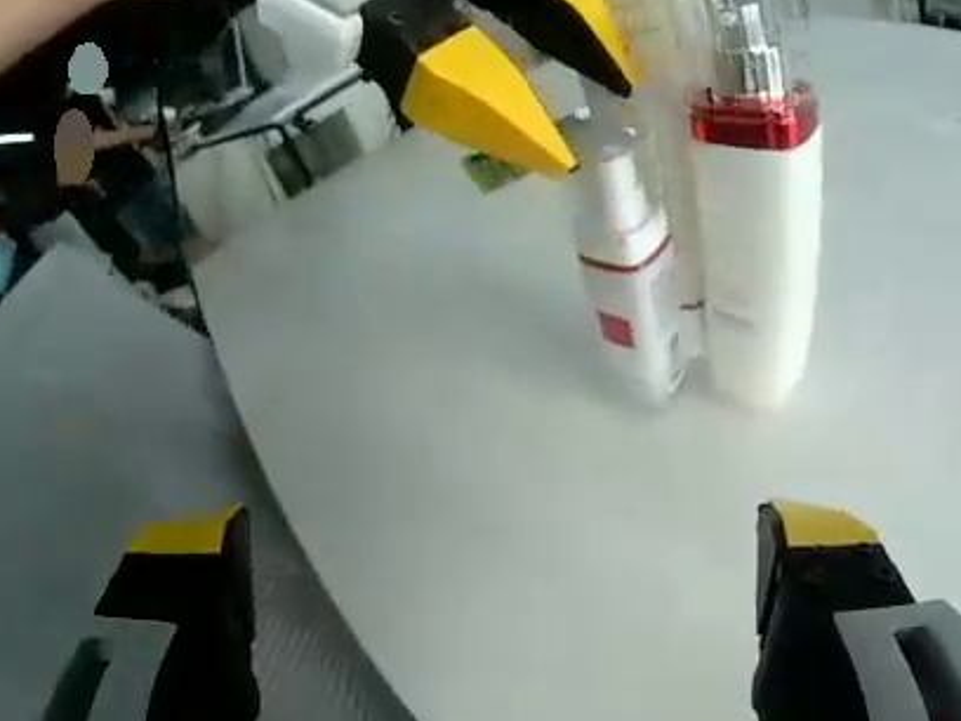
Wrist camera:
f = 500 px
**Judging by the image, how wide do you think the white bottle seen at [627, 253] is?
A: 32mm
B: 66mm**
A

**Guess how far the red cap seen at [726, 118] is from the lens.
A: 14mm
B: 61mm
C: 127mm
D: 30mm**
C

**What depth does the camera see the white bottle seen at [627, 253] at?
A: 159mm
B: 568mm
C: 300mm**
A

